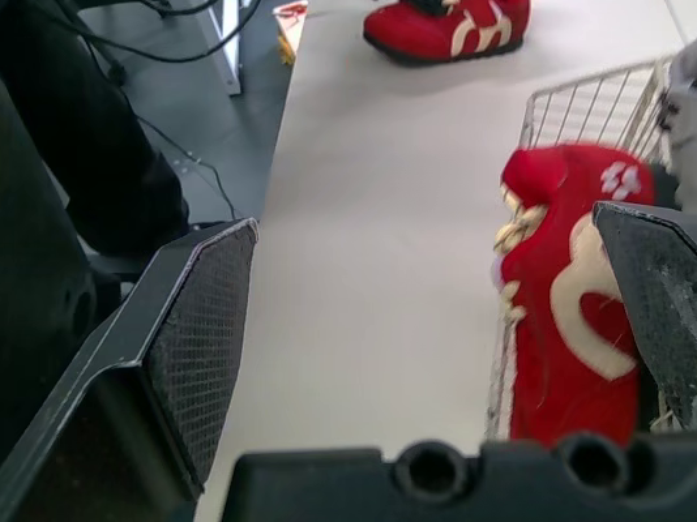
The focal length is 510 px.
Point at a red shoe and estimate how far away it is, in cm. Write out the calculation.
Pixel: (484, 25)
Opposite edges: (366, 41), (529, 8)
Size in pixels = √((529 - 366)² + (41 - 8)²) = 166 px
True size ≈ 15.6 cm
Distance from the camera = focal length · true size / size in pixels = 510 · 15.6 / 166 = 47.9 cm
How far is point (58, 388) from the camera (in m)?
0.058
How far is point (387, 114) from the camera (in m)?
0.466
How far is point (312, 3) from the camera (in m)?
0.568
